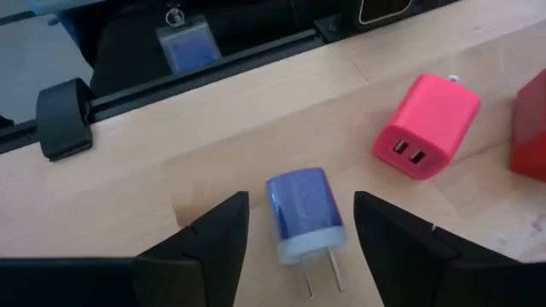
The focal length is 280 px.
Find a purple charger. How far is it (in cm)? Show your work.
Position in the image: (304, 209)
Edges: (277, 238), (343, 227)
Size in pixels = sqrt((343 - 277)^2 + (238 - 227)^2) = 67 px
Actual size ≈ 2.7 cm
Depth = focal length * actual size / size in pixels = 280 * 2.7 / 67 = 11.3 cm
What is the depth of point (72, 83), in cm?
16.9
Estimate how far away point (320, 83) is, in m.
0.177
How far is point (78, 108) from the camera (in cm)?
16.0
